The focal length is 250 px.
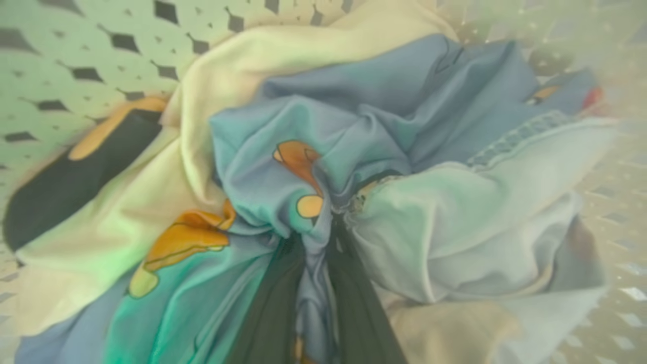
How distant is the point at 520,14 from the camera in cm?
12.4

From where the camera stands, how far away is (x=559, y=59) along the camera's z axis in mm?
122

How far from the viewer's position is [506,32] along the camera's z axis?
127 millimetres

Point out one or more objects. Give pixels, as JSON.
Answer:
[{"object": "clothes", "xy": [354, 126]}]

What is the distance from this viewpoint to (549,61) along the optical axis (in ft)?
0.410
